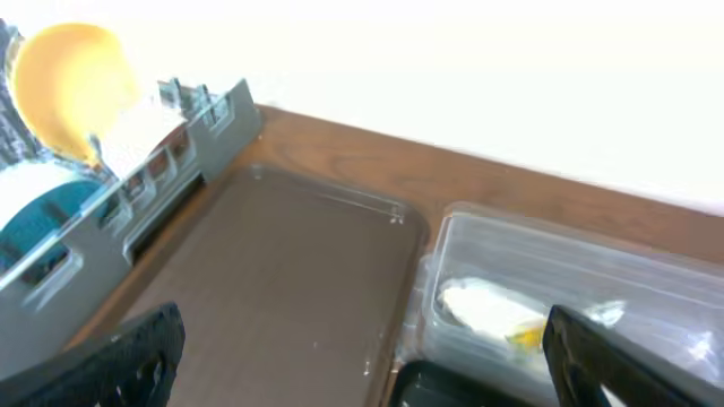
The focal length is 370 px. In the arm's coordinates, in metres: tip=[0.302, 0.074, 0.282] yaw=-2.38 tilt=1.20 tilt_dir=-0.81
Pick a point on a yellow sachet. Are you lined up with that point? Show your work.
Yellow sachet: at (523, 336)
Going straight down, the gripper lands: below the picture
Offset right in the picture ≈ 0.157 m
Offset up in the picture ≈ 0.114 m
Picture right, in the arm's axes = (cos(yaw), sin(yaw)) = (cos(-2.38), sin(-2.38)) = (-0.724, -0.690)
Picture up, in the arm's axes = (-sin(yaw), cos(yaw)) = (0.690, -0.724)
Move = offset right × picture right + offset up × picture up = 0.157 × (-0.724, -0.690) + 0.114 × (0.690, -0.724) = (-0.035, -0.191) m
New position = tip + move = (0.302, 0.074) + (-0.035, -0.191) = (0.267, -0.117) m
Distance to move = √((-0.035)² + (-0.191)²) = 0.194 m
Lined up (within 0.02 m)? 0.194 ≥ 0.02, so no
